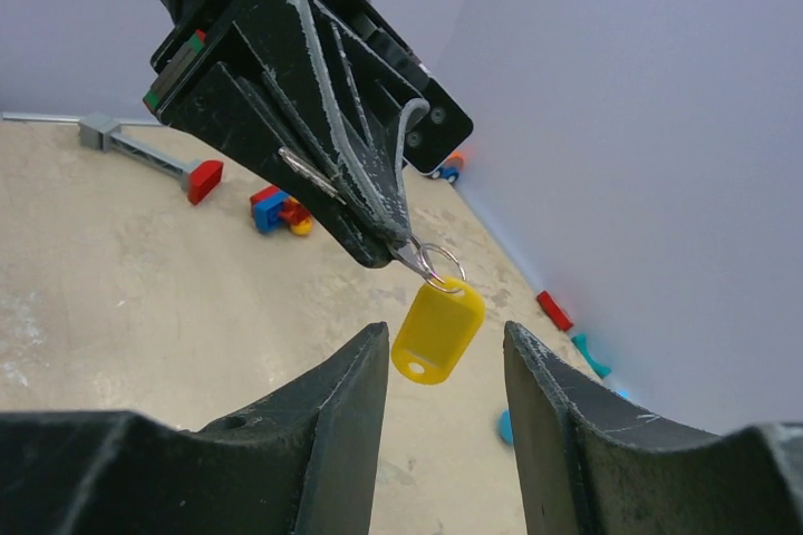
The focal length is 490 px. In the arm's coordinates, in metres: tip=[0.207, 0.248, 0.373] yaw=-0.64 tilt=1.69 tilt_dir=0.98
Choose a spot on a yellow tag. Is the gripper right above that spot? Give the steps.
Yellow tag: pixel (437, 333)
Going straight down, the gripper lands at: (443, 359)
Offset right in the picture ≈ -0.005 m
Offset up in the picture ≈ 0.005 m
Picture right, in the arm's axes = (cos(yaw), sin(yaw)) = (cos(-0.64), sin(-0.64)) = (0.802, -0.597)
Picture up, in the arm's axes = (-sin(yaw), cos(yaw)) = (0.597, 0.802)
Move = offset right × picture right + offset up × picture up = -0.005 × (0.802, -0.597) + 0.005 × (0.597, 0.802) = (-0.001, 0.007) m
Goal = tip + move = (0.207, 0.248) + (-0.001, 0.007) = (0.206, 0.255) m
Length of the move = √((-0.001)² + 0.007²) = 0.007 m
Lined up (within 0.02 m)? 0.007 < 0.02, so yes
